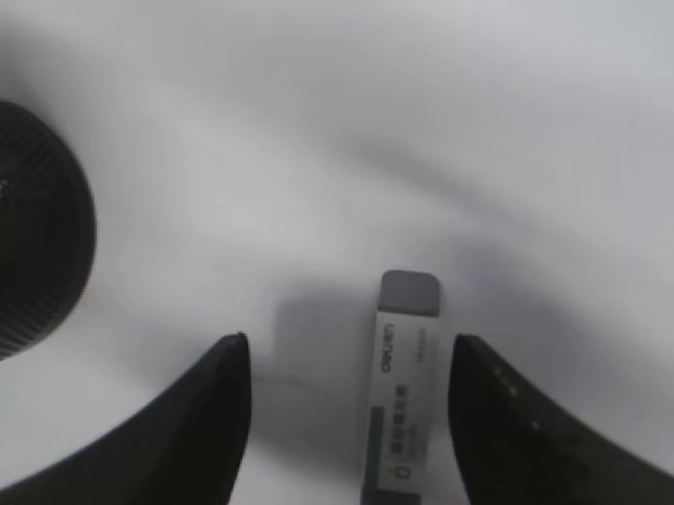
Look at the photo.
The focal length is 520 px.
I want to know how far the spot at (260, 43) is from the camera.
14.0 cm
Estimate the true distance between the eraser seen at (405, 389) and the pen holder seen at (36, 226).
9.8 cm
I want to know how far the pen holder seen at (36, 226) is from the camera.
12.4 cm
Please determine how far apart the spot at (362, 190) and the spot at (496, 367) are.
5.9 cm
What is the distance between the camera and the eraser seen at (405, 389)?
13.0 cm
